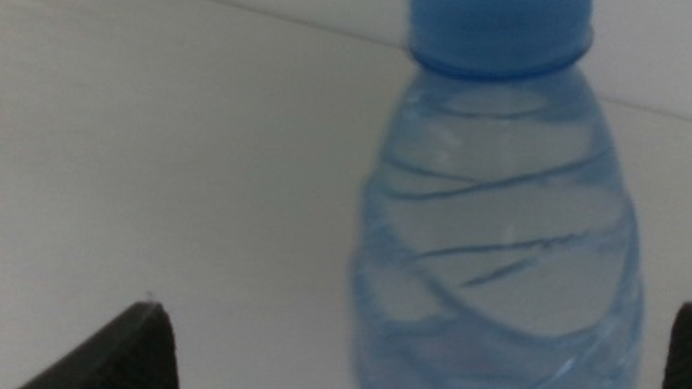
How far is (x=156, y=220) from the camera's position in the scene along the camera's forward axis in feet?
1.136

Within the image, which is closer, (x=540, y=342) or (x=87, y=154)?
(x=540, y=342)

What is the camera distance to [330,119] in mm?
400

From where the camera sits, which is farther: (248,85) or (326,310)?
(248,85)

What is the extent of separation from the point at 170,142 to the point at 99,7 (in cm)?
18.5

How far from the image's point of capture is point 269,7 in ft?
1.639

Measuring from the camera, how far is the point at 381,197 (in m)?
0.346

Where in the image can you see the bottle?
[499, 239]

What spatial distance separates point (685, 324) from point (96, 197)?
29.8 cm

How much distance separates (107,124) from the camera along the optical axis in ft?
1.351

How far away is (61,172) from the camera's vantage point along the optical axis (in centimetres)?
38.1

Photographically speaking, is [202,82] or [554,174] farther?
[202,82]

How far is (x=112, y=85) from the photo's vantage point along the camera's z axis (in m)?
0.444

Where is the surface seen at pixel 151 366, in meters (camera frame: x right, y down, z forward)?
(-0.026, 0.023, 0.109)

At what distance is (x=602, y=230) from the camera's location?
1.038 ft

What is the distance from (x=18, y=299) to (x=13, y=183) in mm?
84

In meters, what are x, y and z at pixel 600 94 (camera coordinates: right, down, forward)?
(0.127, -0.050, 0.394)
